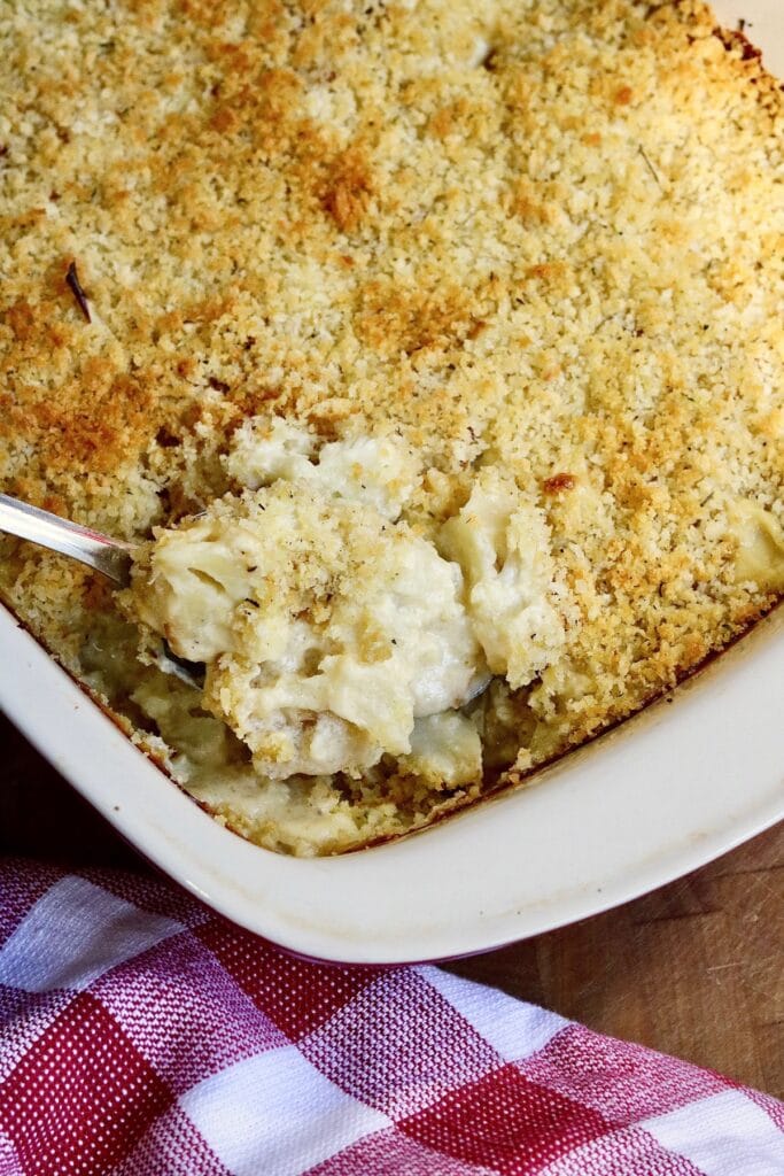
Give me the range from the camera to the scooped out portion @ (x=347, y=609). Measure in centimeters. 45.6 centimeters
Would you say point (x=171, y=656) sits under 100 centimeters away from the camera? Yes
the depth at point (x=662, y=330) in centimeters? 49.4 centimeters
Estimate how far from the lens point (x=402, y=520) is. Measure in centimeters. 47.8 centimeters
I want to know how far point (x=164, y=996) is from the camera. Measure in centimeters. 48.0 centimeters
